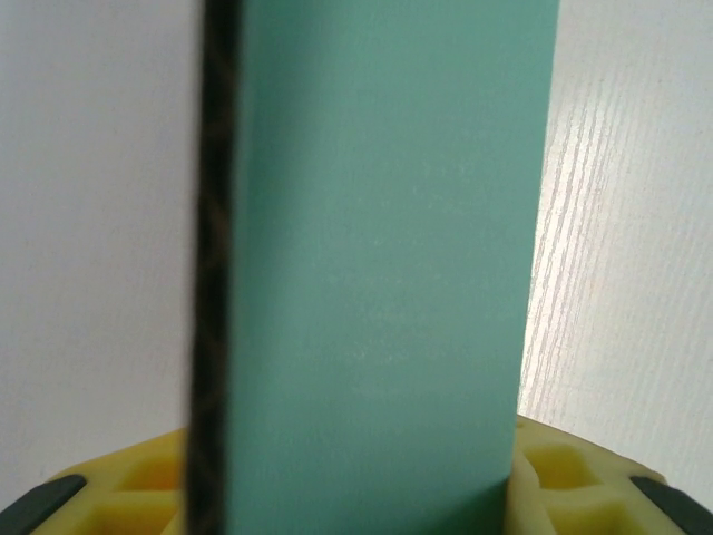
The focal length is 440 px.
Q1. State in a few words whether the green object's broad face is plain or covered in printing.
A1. Plain, with no printing

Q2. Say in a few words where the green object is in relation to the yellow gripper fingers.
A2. Between the yellow fingers

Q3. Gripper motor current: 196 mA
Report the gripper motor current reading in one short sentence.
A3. The gripper motor current is 196 mA.

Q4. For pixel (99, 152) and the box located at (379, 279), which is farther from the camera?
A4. pixel (99, 152)

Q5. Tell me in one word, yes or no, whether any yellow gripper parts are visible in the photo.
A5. Yes

